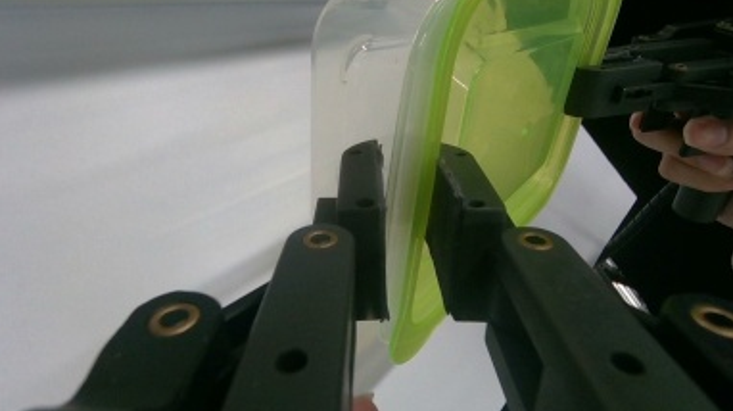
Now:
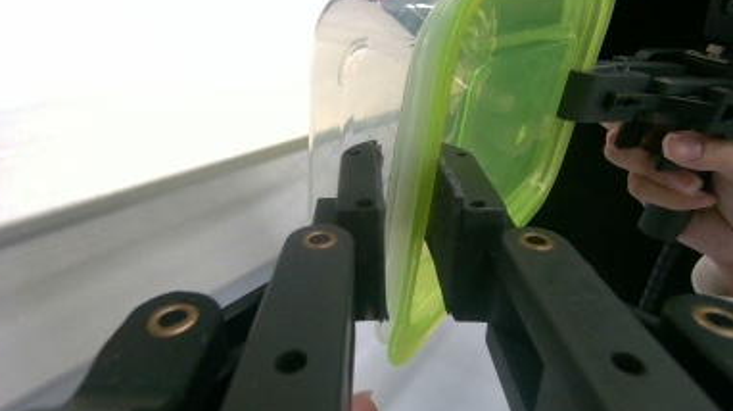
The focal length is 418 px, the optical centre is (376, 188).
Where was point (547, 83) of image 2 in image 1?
moved
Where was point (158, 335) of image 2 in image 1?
on the gripper
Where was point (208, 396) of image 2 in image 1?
on the gripper
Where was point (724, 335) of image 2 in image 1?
on the gripper
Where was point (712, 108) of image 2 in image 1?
moved
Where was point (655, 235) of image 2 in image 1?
moved
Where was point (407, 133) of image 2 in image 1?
moved
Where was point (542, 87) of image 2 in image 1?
moved
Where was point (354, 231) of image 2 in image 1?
on the gripper
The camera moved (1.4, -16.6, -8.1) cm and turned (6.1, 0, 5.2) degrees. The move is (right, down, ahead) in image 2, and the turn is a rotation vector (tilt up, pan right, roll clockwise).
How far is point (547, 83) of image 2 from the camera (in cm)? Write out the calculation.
In image 1: it moved, so can't triangulate
Estimated depth ≈ 18.9 cm
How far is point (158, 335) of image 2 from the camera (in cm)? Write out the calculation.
In image 1: it moves with the camera, so can't triangulate
Estimated depth ≈ 5.7 cm
